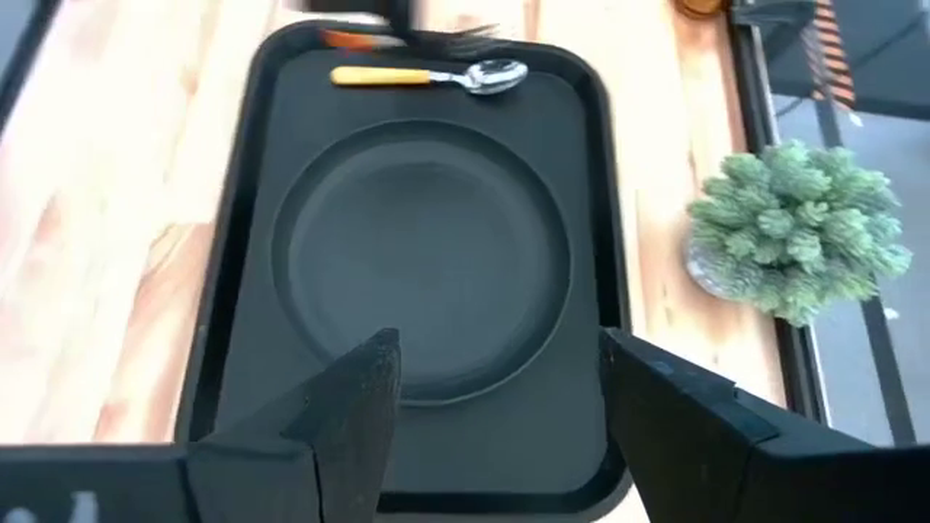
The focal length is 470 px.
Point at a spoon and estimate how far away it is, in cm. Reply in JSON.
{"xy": [435, 76], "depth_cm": 48.6}
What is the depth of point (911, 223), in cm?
163.9
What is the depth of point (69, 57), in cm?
45.1
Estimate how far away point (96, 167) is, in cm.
41.9
